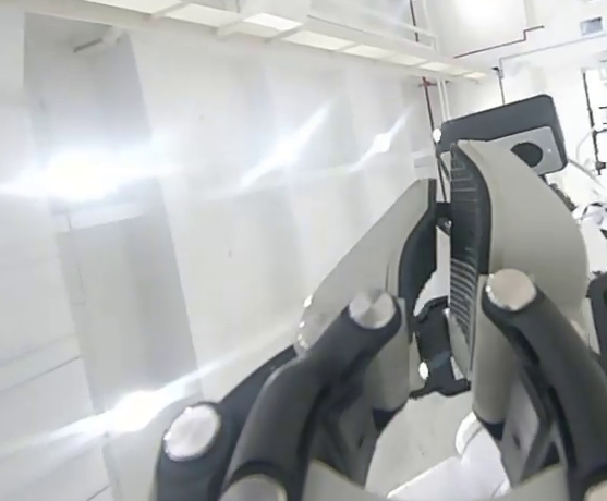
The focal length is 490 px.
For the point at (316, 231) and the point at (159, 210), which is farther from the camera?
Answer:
The point at (316, 231)
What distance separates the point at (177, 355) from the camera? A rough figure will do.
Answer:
5.4 m
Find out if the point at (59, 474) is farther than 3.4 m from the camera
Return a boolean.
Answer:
True
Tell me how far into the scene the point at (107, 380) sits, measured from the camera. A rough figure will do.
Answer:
5.2 m
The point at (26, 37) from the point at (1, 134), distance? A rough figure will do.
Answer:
0.9 m
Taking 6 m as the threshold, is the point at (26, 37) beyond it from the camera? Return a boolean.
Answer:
False
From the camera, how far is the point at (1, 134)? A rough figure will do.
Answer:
4.6 m
